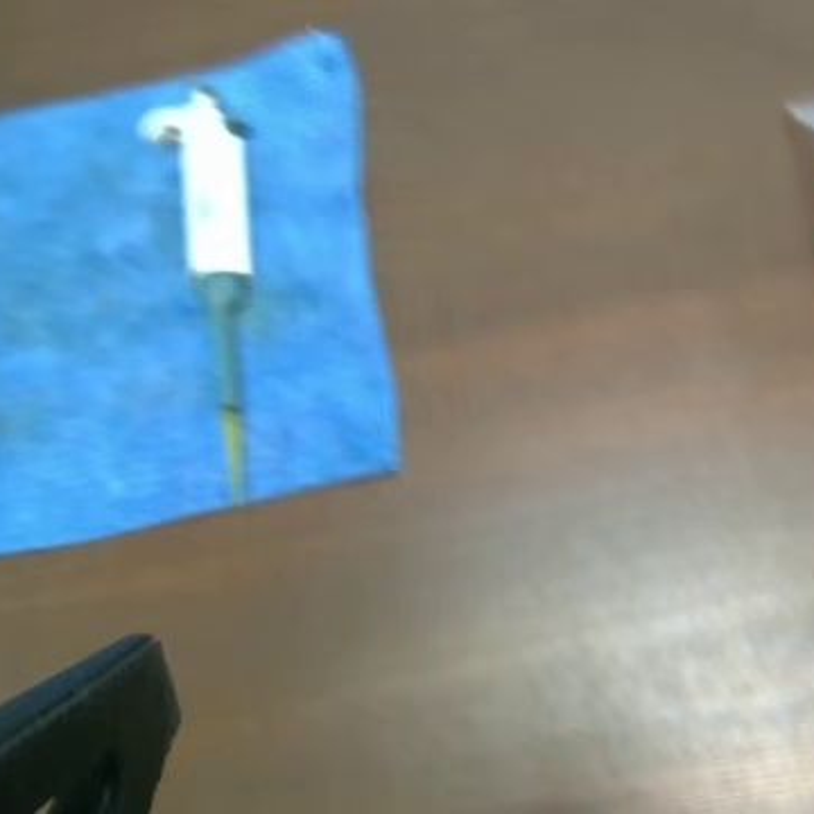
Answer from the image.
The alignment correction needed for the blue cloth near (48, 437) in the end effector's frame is 10.6 in to the left and 4.6 in down.
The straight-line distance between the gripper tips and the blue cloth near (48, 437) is 15.5 in.
